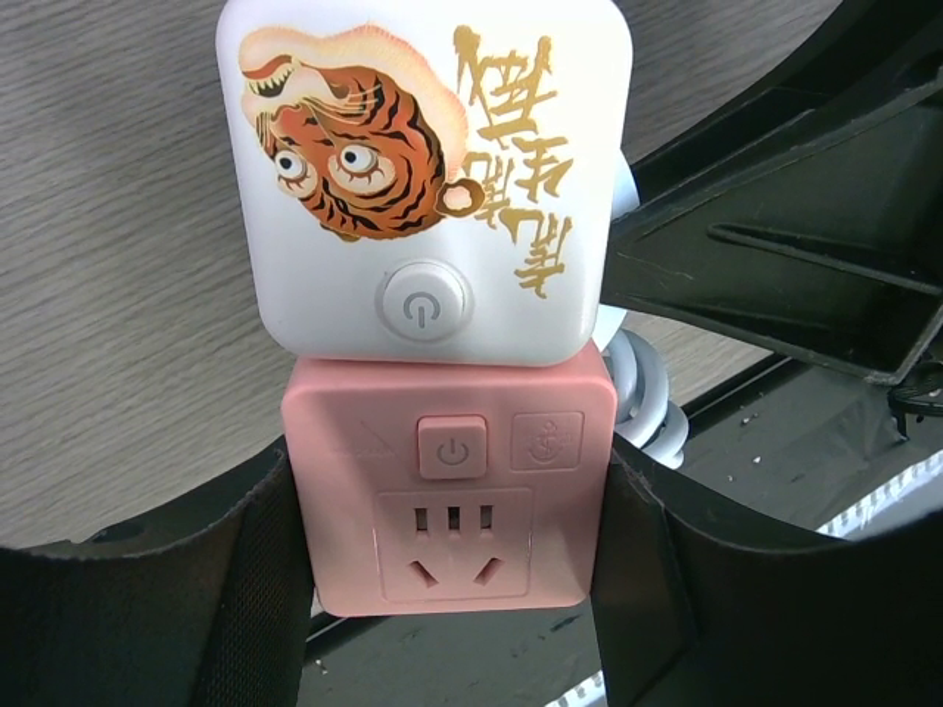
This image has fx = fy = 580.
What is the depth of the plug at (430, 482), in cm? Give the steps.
Physical size ≈ 5.7 cm
Endpoints: (298, 490), (604, 473)
Apparent size = √((604 − 298)² + (490 − 473)²) = 306 px
Distance = focal length × physical size ÷ apparent size = 580 × 5.7 ÷ 306 = 10.8 cm
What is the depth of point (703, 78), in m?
0.223
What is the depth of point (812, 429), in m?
0.307
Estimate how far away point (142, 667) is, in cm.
6.1
